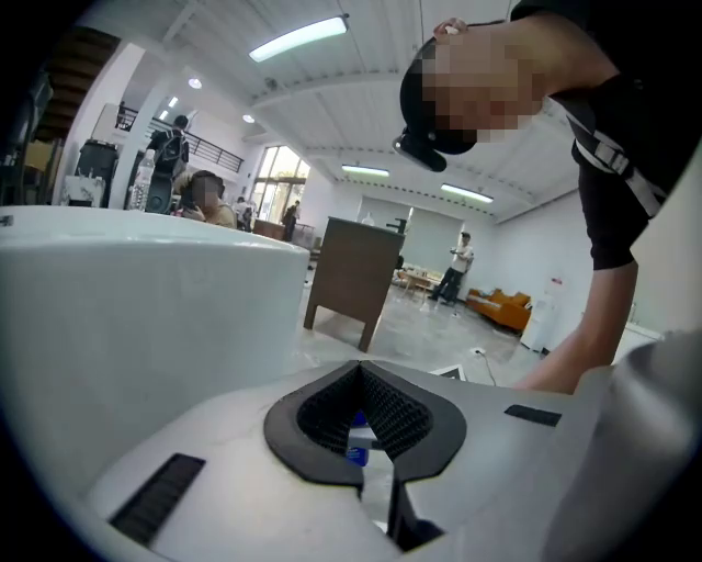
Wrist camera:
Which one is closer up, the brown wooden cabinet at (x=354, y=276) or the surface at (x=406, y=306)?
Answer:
It looks like the brown wooden cabinet at (x=354, y=276) is nearer.
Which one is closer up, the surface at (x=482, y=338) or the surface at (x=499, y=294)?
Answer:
It looks like the surface at (x=482, y=338) is nearer.
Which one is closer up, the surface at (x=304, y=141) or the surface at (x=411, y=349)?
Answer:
It looks like the surface at (x=411, y=349) is nearer.
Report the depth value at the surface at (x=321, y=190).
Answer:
Maybe 543 cm.
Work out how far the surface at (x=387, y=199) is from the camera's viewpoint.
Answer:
Somewhere near 507 cm.
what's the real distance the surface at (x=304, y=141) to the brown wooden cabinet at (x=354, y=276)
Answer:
424 cm or so.
